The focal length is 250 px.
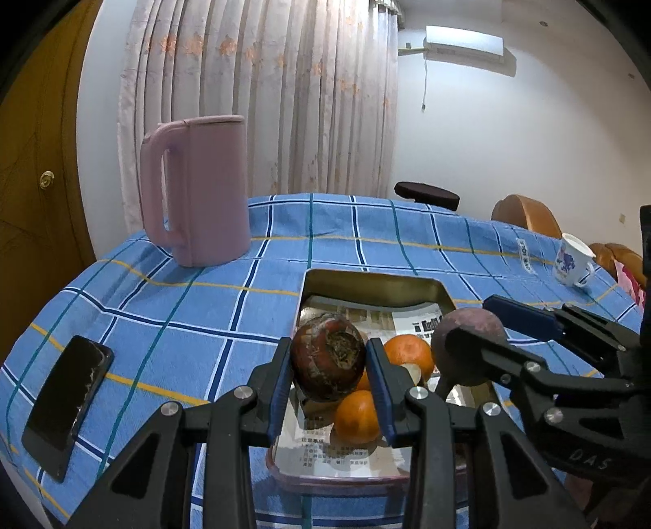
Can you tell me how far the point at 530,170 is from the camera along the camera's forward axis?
1.71m

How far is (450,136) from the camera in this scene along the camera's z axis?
6.691ft

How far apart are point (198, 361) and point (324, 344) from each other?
0.15 meters

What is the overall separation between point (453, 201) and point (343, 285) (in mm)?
2089

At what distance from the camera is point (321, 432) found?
15.3 cm

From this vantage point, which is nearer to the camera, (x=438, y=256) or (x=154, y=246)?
(x=154, y=246)

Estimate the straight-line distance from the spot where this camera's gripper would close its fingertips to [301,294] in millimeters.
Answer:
93

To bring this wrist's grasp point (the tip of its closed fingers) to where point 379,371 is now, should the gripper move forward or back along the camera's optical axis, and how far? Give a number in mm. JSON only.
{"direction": "back", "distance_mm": 40}

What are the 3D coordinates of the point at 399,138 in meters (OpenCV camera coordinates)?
(0.769, -1.521, 2.288)

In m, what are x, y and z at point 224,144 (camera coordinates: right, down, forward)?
(-0.137, -0.180, 0.276)

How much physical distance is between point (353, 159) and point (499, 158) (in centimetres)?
154.0

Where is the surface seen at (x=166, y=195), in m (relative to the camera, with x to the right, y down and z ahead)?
(-0.229, -0.121, 0.287)

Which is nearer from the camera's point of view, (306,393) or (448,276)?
(306,393)

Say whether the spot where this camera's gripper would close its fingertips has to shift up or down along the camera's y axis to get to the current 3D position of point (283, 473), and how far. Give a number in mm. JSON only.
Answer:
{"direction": "down", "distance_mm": 56}

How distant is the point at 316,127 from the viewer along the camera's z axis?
1254 mm

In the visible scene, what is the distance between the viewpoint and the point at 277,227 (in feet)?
1.45

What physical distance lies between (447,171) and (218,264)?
261.2 cm

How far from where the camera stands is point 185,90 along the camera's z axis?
1.992ft

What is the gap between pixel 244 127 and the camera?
0.30 m

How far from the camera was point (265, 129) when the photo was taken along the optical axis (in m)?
1.05

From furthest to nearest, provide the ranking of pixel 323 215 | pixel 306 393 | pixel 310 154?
pixel 310 154
pixel 323 215
pixel 306 393

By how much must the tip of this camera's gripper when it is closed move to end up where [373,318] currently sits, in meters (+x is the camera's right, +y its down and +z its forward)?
(0.050, 0.006, 0.134)

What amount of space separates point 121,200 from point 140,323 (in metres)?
0.67

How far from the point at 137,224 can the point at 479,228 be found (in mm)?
994

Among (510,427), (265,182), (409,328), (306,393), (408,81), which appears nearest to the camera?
(510,427)

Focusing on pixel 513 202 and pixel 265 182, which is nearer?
pixel 265 182

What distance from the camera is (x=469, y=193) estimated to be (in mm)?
2207
